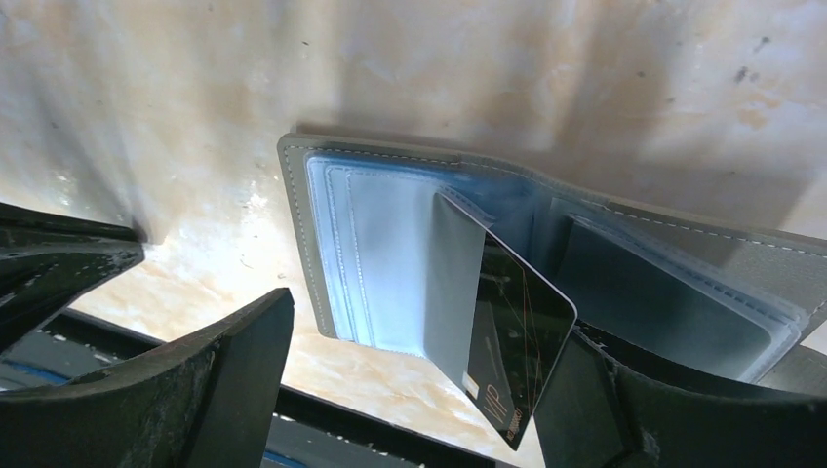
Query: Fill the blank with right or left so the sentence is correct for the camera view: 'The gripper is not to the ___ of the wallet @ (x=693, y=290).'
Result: right
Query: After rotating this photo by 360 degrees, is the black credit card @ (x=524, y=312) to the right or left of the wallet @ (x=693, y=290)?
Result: left
